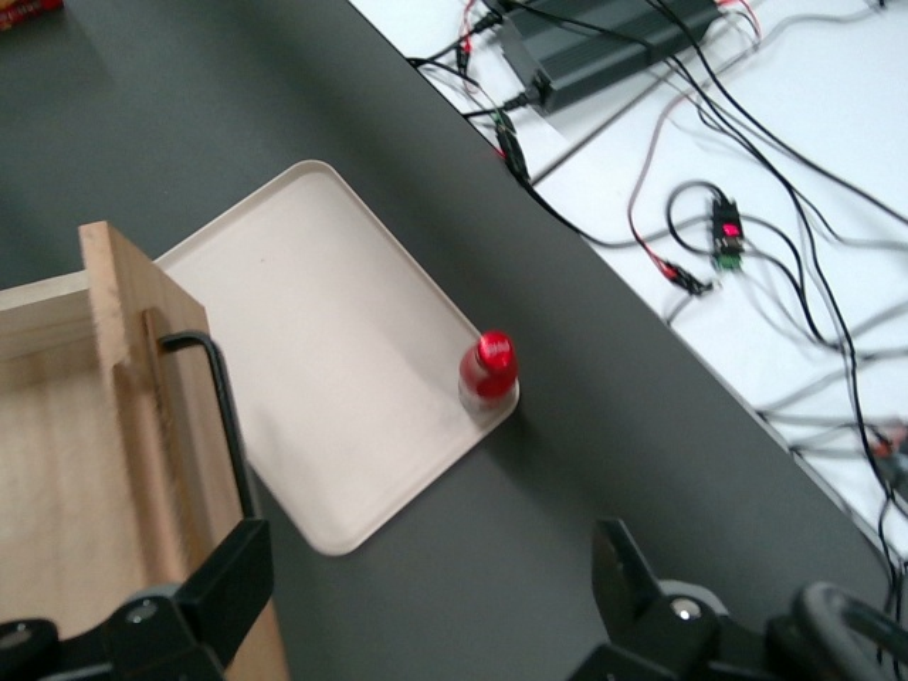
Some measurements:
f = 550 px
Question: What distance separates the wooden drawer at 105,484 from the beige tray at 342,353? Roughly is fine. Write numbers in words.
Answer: Twenty-nine centimetres.

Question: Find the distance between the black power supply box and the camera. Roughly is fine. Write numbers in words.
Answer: Sixty-seven centimetres.

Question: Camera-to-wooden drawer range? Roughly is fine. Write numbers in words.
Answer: Thirty-four centimetres.

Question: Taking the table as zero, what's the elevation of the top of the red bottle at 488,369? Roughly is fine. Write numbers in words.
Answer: Eighteen centimetres.

